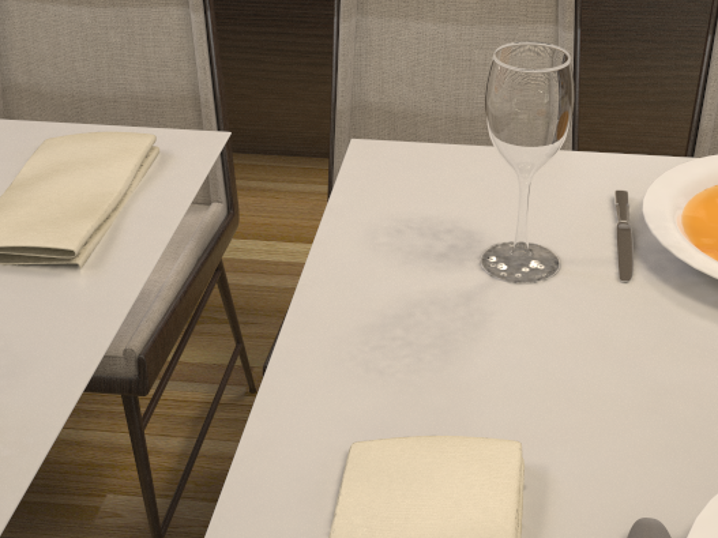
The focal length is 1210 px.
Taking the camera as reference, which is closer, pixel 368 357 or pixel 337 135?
pixel 368 357

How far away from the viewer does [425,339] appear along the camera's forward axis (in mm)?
1131

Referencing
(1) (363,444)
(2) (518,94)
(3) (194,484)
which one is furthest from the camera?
(3) (194,484)

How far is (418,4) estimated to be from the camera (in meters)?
1.79

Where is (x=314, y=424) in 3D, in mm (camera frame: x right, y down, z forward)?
(-37, 131, 1031)

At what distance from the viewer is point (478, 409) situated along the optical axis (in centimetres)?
104

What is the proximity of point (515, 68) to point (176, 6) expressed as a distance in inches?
35.3

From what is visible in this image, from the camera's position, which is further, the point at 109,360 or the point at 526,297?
the point at 109,360

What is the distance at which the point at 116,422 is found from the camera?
225 cm

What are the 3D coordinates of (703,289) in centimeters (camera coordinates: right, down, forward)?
(35, 2, 119)

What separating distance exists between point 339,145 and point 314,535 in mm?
1055

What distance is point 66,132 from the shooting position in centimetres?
153

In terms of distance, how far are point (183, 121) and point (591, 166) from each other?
77cm

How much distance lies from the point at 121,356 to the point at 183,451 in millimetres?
605

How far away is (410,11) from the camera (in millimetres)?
1797

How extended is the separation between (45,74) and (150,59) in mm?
174

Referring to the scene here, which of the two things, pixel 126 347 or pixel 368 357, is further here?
pixel 126 347

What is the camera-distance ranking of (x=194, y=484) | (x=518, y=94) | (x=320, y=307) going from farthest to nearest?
(x=194, y=484)
(x=320, y=307)
(x=518, y=94)

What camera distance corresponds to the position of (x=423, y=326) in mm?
1150

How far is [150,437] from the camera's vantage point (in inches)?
87.0

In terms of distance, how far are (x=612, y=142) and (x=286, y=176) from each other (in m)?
0.83

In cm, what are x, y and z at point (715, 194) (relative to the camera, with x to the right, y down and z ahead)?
(40, -8, 132)

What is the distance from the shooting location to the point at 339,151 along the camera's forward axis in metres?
1.90
